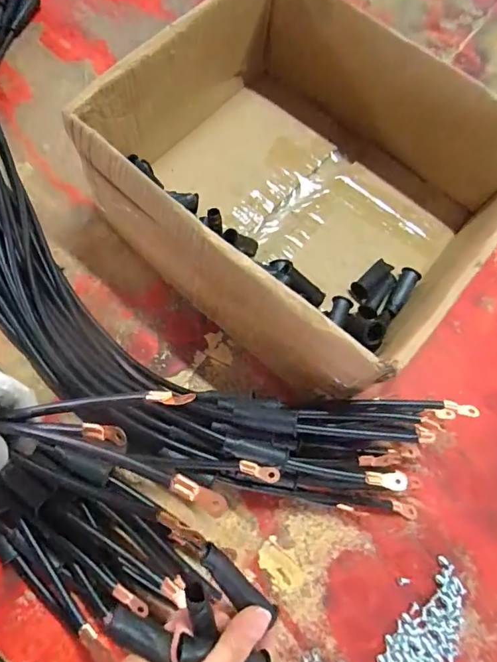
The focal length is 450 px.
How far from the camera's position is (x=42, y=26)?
0.658 m

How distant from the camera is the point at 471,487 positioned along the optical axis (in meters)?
0.534

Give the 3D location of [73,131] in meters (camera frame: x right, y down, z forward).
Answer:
(-0.176, -0.200, 0.431)

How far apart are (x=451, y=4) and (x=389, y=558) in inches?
33.55

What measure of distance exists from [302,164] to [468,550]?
1.637ft

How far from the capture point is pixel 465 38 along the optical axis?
0.737m

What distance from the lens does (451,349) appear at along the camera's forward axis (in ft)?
1.913

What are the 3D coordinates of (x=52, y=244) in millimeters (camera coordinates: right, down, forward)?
(-246, -110, 547)

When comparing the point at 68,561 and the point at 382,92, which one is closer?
the point at 68,561

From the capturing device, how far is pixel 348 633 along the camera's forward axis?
475 millimetres

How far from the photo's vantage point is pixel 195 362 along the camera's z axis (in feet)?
1.747

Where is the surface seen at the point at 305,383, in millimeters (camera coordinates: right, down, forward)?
(61, 55, 504)

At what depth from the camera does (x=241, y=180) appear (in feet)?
1.962

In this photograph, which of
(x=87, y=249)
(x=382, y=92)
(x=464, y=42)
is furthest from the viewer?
(x=464, y=42)

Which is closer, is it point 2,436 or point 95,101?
point 2,436

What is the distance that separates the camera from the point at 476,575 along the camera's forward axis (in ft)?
1.645

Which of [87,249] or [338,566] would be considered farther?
[87,249]

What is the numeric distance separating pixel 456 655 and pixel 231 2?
2.422 ft

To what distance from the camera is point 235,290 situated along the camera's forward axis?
1.416ft

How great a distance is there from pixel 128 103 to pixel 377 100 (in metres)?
0.345

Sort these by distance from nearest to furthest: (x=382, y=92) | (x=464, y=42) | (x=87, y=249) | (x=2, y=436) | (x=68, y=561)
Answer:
(x=2, y=436) → (x=68, y=561) → (x=87, y=249) → (x=382, y=92) → (x=464, y=42)

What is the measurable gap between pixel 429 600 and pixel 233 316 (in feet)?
1.148

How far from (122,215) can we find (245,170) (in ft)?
0.643
